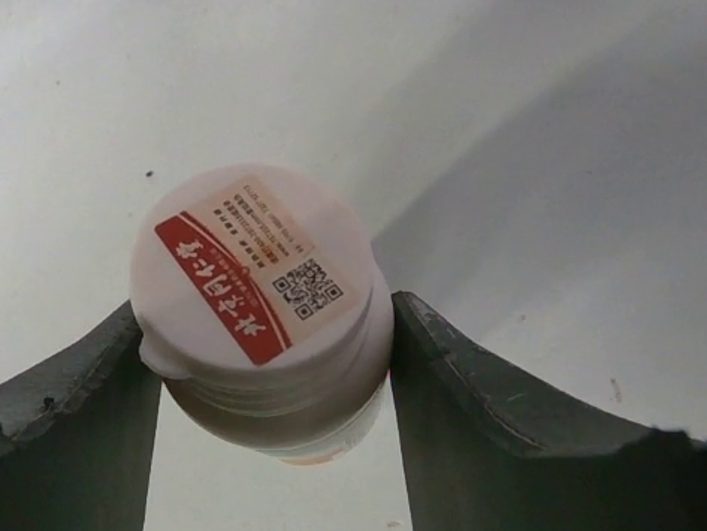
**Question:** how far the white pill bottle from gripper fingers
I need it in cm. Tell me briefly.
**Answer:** Estimated at 5.2 cm.

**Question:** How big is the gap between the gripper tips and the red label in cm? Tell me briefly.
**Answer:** Around 5.1 cm to the red label.

